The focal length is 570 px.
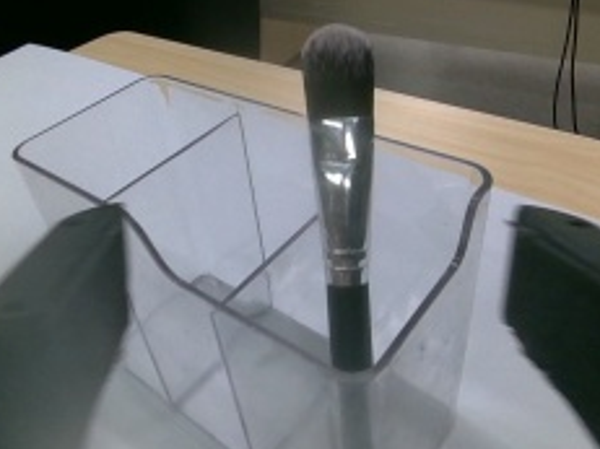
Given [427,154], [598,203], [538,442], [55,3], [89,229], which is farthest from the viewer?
[55,3]

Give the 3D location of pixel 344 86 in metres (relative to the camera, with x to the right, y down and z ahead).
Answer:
(0.011, -0.036, 0.146)

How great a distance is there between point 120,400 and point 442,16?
4.514ft

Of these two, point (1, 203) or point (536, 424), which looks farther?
point (1, 203)

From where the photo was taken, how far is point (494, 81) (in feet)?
5.02

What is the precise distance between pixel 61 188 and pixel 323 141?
0.240ft

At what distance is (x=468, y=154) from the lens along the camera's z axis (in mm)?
353

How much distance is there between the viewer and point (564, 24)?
1.24 meters

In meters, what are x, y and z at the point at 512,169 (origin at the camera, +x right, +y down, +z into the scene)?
(0.124, -0.032, 0.337)

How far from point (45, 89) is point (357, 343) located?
0.38m

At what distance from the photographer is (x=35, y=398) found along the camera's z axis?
0.224 feet

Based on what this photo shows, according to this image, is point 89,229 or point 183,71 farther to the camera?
point 183,71

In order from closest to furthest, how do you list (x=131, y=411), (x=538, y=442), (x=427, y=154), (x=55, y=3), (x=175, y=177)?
1. (x=427, y=154)
2. (x=175, y=177)
3. (x=538, y=442)
4. (x=131, y=411)
5. (x=55, y=3)

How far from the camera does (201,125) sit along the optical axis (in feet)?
0.64

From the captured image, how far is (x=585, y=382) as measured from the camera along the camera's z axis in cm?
8.4

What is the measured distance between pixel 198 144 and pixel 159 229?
0.097ft

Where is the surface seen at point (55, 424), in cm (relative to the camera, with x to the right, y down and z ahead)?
(-3.2, 2.6, 7.2)

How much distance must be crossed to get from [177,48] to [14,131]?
0.652ft

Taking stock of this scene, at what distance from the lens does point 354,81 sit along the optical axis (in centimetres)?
14.6

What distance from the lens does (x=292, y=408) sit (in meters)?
0.14

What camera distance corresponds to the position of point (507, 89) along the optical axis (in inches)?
59.81

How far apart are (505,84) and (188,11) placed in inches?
34.33

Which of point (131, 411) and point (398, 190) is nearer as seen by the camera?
point (398, 190)
